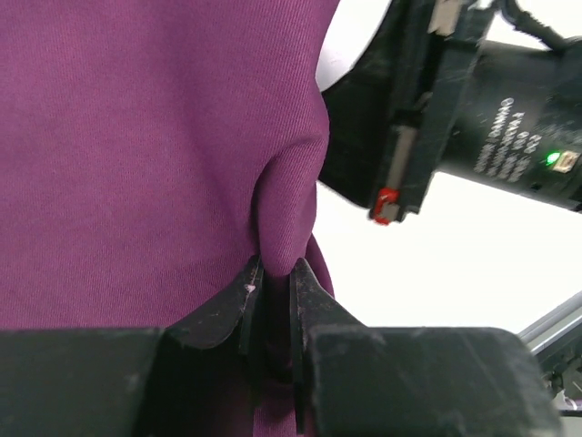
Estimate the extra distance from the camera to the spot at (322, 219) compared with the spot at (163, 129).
roughly 105 millimeters

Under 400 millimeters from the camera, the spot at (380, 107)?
yes

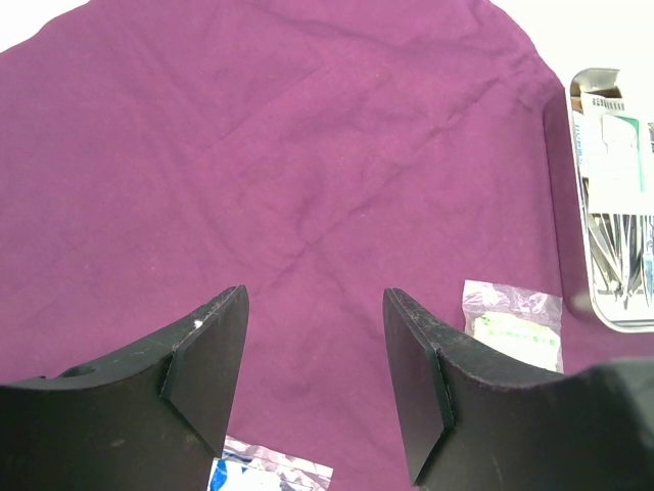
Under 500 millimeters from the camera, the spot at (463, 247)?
yes

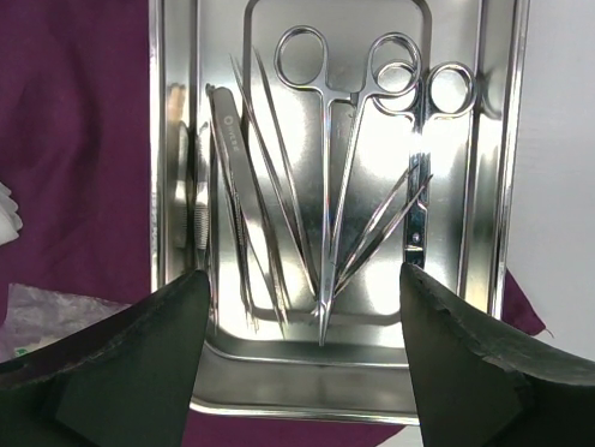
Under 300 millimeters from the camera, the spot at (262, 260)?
yes

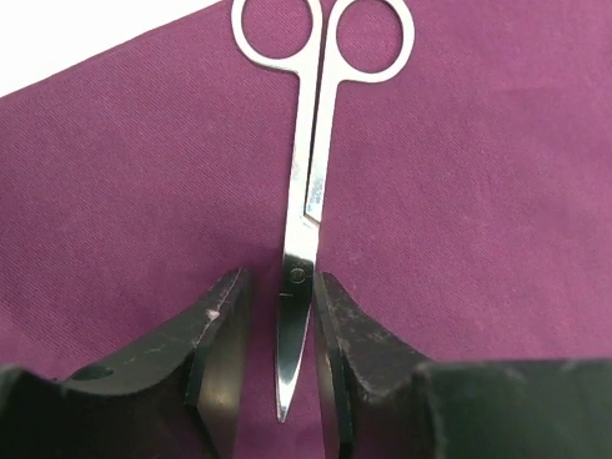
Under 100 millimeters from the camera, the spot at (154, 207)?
no

